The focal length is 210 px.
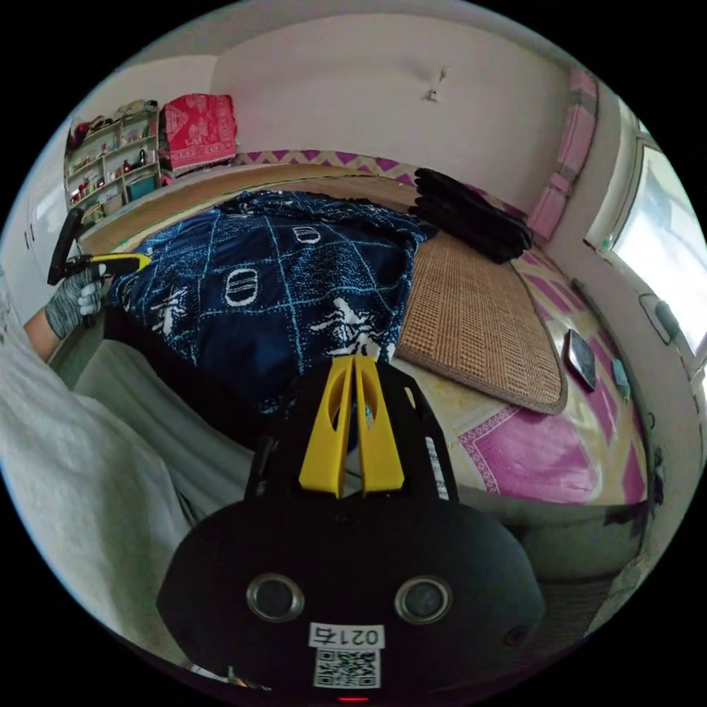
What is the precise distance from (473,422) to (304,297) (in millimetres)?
299

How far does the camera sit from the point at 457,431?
0.226 m

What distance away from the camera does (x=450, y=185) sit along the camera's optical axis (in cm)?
57.1

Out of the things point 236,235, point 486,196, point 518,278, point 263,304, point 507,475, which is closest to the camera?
point 507,475

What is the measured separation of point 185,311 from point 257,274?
14.0cm

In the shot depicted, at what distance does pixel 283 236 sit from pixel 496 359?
49.3 centimetres

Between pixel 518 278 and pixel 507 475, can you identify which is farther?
pixel 518 278

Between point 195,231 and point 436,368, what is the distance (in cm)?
68.0

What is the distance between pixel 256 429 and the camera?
217mm

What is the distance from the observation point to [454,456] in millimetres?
207

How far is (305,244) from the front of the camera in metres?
0.394

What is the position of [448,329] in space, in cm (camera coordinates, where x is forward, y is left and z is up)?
(32.3, -15.5, 5.1)

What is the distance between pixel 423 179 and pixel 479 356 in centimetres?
78.7

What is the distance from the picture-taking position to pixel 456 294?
0.399 m

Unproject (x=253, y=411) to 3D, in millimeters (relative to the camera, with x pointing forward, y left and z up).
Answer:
(216, 115, -58)

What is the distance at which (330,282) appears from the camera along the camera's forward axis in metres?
0.325

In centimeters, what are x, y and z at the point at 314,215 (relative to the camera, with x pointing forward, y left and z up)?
(52.1, 11.8, 42.6)

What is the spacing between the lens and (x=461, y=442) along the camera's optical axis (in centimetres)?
21.8

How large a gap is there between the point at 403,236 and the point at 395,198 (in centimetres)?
74.3

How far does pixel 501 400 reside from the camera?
25.9 centimetres

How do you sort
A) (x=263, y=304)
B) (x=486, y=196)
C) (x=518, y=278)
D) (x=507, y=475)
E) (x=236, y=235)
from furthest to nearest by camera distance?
(x=486, y=196), (x=518, y=278), (x=236, y=235), (x=263, y=304), (x=507, y=475)

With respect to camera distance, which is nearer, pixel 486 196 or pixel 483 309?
pixel 483 309
